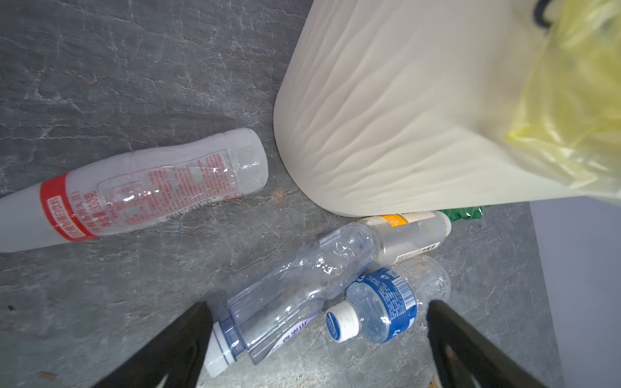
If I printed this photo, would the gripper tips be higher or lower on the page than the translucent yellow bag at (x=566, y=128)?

Lower

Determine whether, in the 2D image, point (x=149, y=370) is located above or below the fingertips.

Below

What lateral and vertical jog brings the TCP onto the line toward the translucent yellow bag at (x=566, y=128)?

83 millimeters to the right, 73 millimeters up

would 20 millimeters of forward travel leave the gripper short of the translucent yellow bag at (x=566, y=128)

No

